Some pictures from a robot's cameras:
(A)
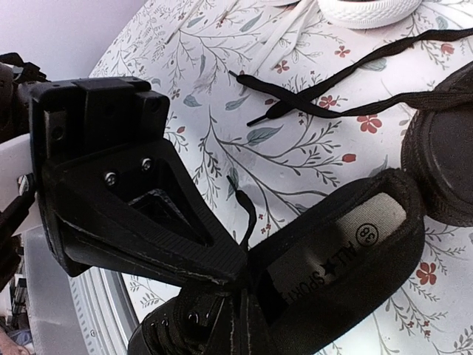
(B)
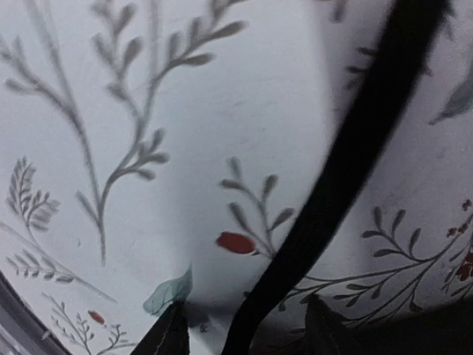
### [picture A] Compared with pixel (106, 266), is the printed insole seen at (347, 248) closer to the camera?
No.

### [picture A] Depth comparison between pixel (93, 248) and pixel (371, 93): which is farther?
Pixel (371, 93) is the more distant one.

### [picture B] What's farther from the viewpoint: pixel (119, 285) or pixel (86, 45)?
Pixel (119, 285).

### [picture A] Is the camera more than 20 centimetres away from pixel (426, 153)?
No.

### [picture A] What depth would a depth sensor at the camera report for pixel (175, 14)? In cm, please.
About 35.0 centimetres.

